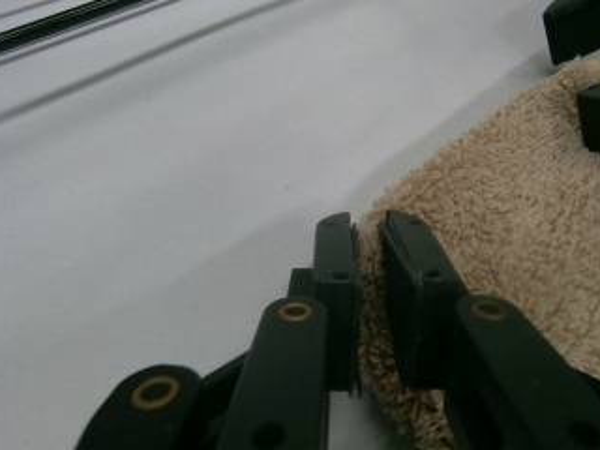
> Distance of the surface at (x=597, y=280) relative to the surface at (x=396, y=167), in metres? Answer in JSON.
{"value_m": 0.064}
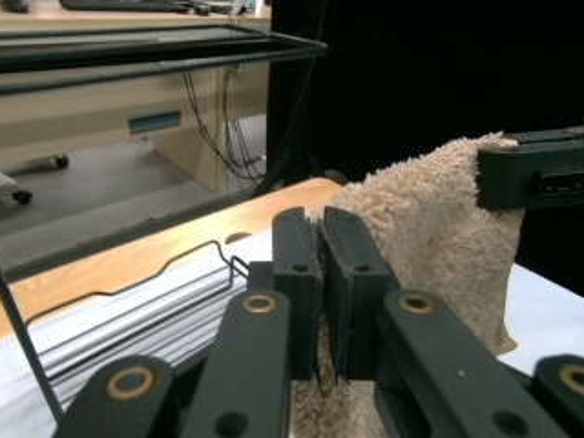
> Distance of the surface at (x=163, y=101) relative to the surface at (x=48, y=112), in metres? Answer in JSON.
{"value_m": 0.395}
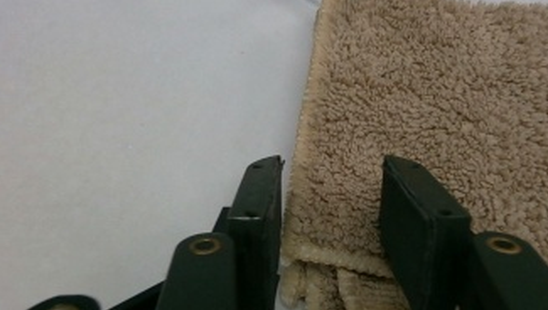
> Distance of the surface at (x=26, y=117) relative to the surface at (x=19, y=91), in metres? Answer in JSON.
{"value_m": 0.014}
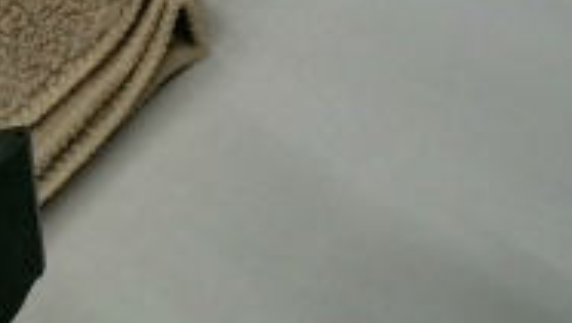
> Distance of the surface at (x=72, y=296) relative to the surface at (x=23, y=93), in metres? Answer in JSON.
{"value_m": 0.051}
